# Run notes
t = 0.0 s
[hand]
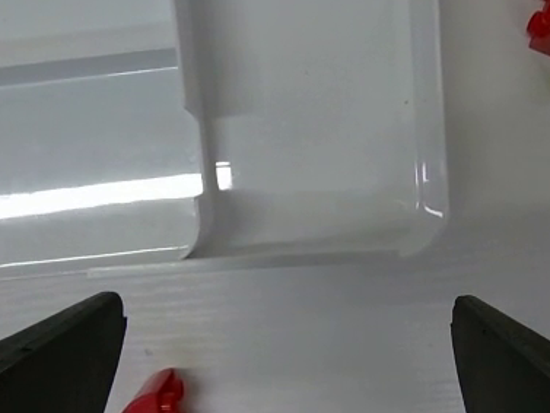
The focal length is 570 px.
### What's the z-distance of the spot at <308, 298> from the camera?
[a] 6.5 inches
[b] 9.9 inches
[b] 9.9 inches

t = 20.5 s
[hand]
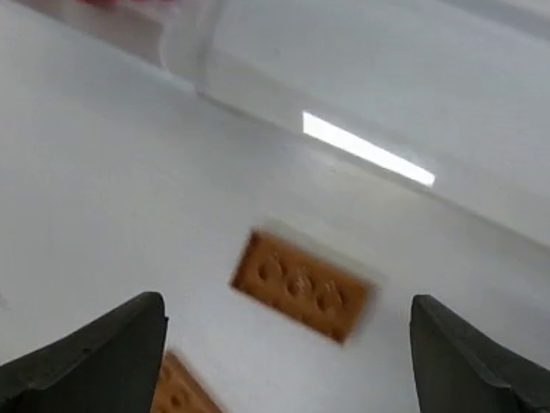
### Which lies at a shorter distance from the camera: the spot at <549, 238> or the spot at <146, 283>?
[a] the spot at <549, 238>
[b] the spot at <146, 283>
[a] the spot at <549, 238>

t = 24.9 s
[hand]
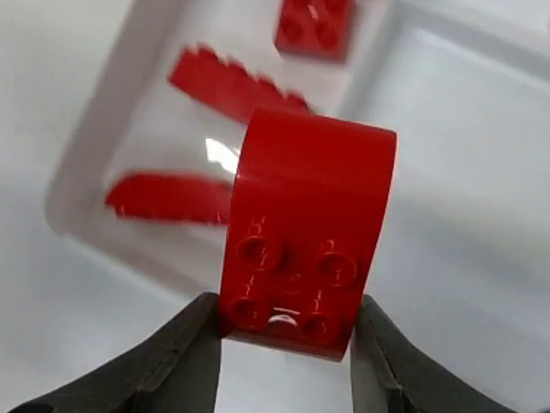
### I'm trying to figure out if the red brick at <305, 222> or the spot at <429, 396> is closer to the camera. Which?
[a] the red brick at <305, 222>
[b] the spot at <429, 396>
[b] the spot at <429, 396>

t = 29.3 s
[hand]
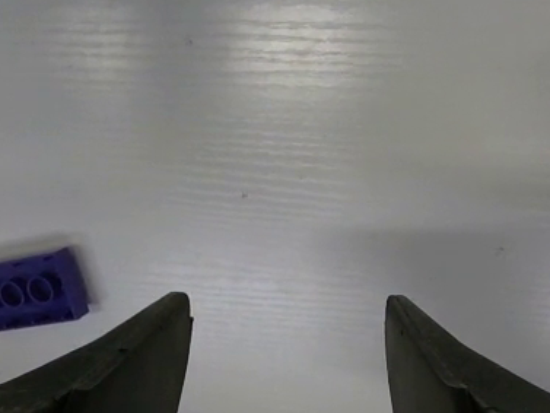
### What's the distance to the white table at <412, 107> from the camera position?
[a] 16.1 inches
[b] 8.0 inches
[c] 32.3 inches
[b] 8.0 inches

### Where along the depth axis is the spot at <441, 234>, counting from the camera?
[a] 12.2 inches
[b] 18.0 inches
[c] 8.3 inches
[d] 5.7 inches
[c] 8.3 inches

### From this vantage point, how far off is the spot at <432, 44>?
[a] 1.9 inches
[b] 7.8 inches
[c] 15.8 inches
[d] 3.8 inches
[b] 7.8 inches

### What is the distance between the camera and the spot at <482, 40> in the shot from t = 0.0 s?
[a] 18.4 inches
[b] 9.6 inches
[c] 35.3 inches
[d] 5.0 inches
[b] 9.6 inches

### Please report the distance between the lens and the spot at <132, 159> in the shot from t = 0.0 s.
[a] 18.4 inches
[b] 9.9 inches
[b] 9.9 inches

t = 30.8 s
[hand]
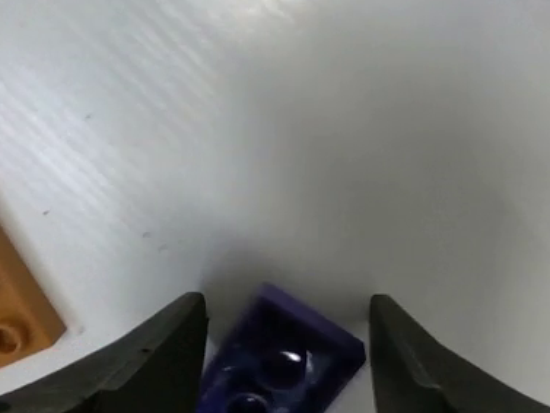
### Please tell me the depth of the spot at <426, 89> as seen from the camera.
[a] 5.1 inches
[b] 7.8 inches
[a] 5.1 inches

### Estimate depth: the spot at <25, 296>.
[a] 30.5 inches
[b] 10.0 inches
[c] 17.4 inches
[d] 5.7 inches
[d] 5.7 inches

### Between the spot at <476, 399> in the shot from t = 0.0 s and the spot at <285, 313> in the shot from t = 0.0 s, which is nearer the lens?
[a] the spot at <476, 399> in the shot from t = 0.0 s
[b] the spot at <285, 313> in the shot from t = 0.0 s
[a] the spot at <476, 399> in the shot from t = 0.0 s

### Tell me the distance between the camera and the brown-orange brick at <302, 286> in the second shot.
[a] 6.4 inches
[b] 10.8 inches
[b] 10.8 inches

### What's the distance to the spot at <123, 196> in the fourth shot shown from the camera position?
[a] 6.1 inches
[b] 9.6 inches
[b] 9.6 inches

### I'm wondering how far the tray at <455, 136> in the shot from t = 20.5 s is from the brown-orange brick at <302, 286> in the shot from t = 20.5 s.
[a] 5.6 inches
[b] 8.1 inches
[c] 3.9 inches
[c] 3.9 inches

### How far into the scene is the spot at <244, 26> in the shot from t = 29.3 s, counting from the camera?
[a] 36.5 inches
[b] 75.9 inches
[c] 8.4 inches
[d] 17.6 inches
[c] 8.4 inches

